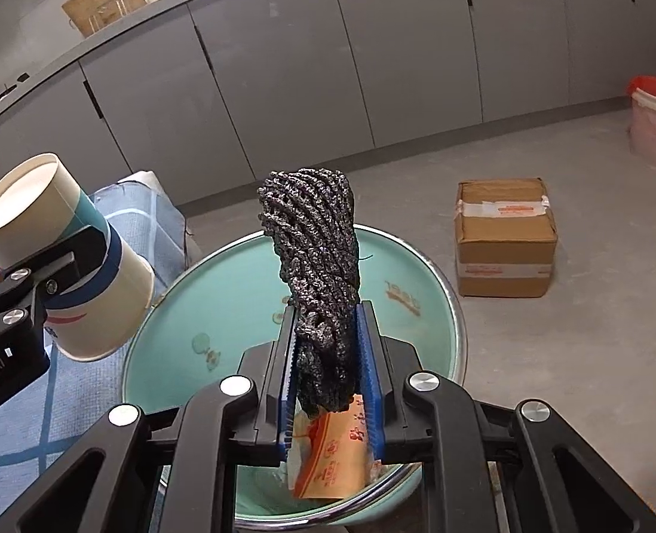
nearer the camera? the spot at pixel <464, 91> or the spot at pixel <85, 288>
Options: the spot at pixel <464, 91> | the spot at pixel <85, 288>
the spot at pixel <85, 288>
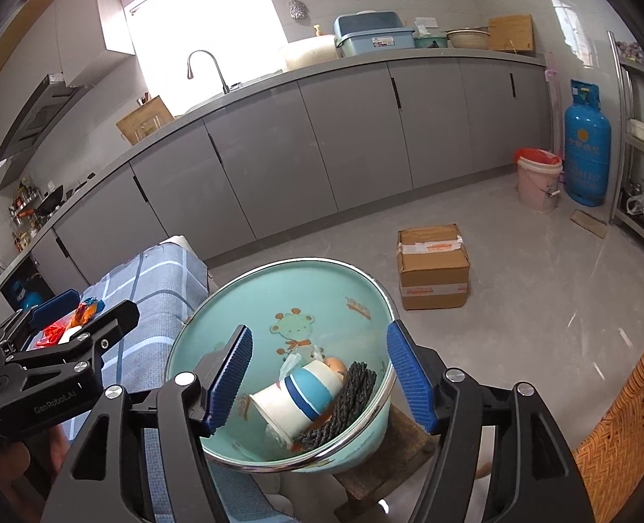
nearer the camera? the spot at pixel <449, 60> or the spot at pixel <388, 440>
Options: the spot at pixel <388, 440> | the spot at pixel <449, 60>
the spot at pixel <388, 440>
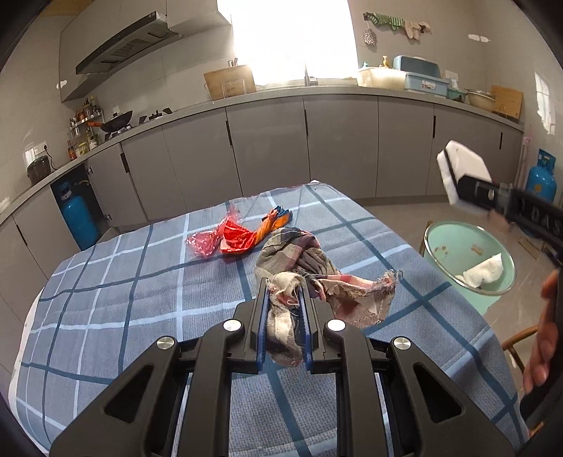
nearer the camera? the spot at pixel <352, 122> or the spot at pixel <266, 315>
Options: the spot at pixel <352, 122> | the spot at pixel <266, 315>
the spot at pixel <266, 315>
